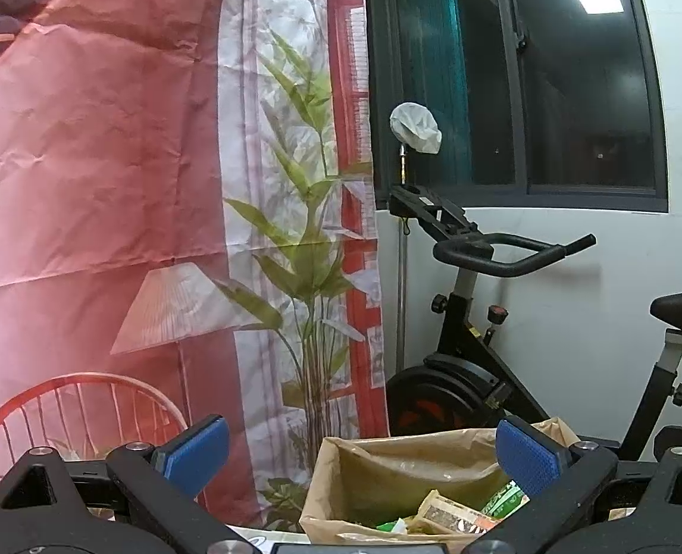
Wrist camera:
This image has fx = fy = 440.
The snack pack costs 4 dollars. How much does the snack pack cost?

The snack pack costs 4 dollars.

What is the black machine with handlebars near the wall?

It is an exercise bike.

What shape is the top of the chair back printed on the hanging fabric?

It is a rounded arch.

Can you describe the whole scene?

Two black gripper fingers with blue pads reach in from the bottom, near an open brown bag holding some packaged items. A printed fabric hangs on the left, and a black exercise bike stands by a white wall on the right. Above the bike is a dark-framed window.

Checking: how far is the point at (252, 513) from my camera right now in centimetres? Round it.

78

